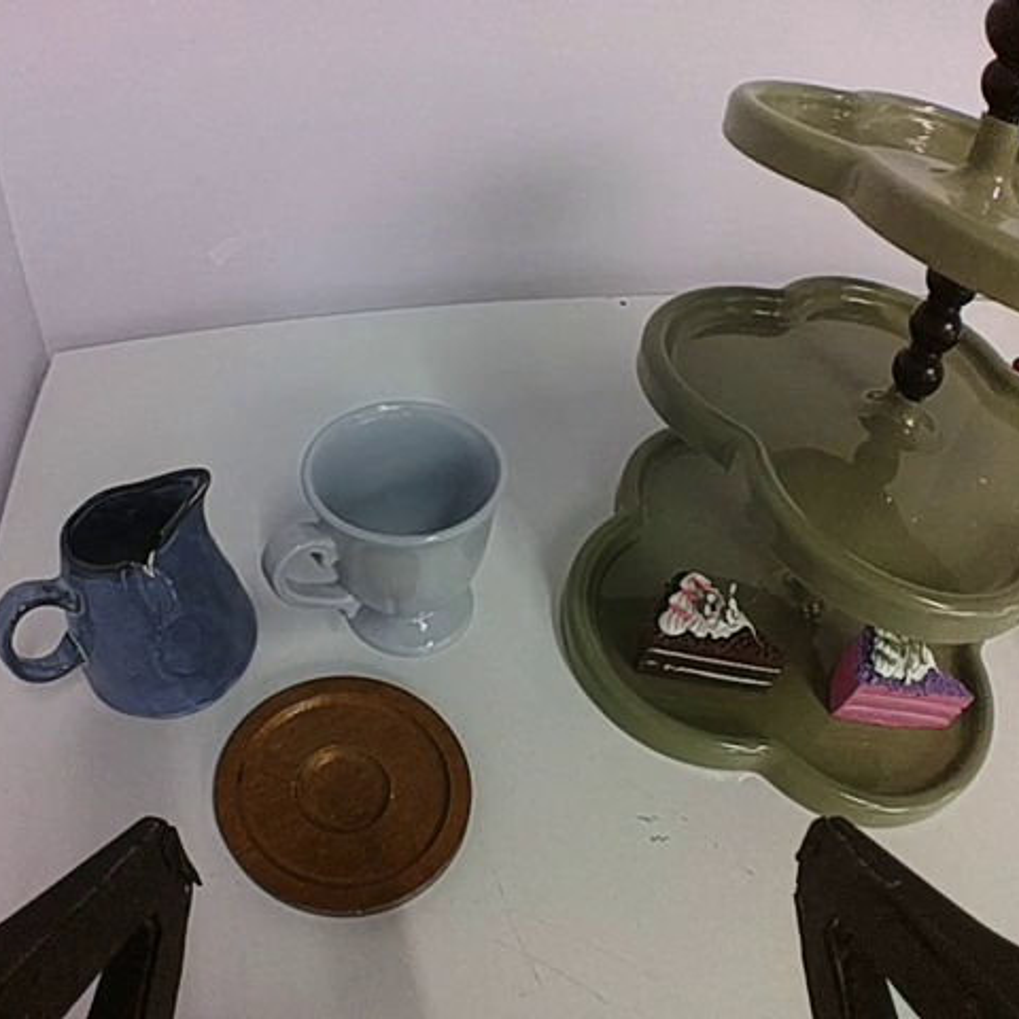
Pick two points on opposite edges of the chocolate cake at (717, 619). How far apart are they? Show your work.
Actual size ≈ 4.8 cm
Edge pixels: (708, 679), (724, 581)
Size in pixels = √((724 - 708)² + (679 - 581)²) = 99 px
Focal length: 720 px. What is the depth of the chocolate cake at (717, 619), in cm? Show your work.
Distance = focal length · actual size / size in pixels = 720 · 4.8 / 99 = 34.9 cm
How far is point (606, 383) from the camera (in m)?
0.522
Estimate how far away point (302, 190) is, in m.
0.501
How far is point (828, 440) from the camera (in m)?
0.283
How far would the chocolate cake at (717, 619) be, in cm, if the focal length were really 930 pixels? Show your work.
Distance = focal length · actual size / size in pixels = 930 · 4.8 / 99 = 45.1 cm
